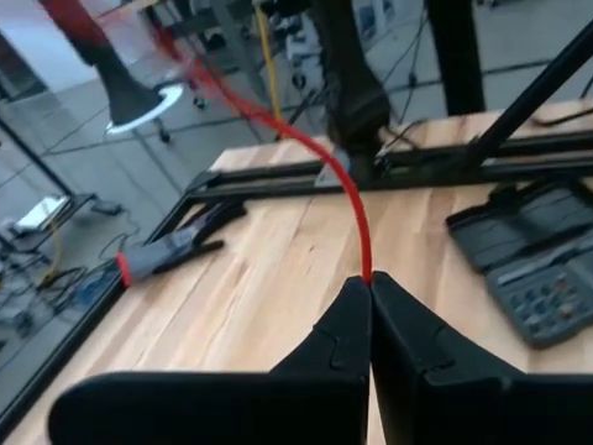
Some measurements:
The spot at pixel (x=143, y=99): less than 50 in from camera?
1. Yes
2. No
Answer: 2
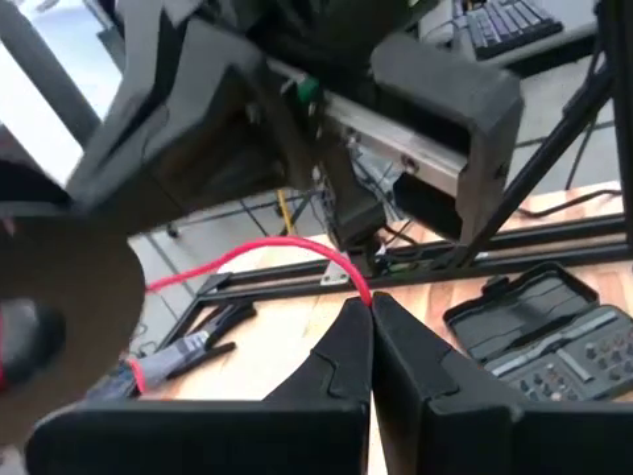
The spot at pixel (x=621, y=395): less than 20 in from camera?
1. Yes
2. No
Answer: 1
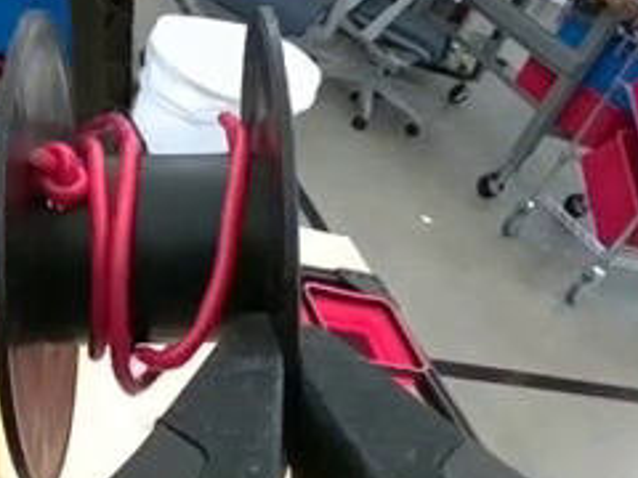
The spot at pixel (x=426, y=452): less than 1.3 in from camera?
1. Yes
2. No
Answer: 2
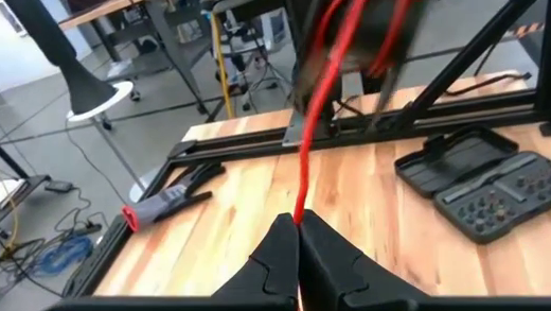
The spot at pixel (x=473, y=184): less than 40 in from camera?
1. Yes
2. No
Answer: 1
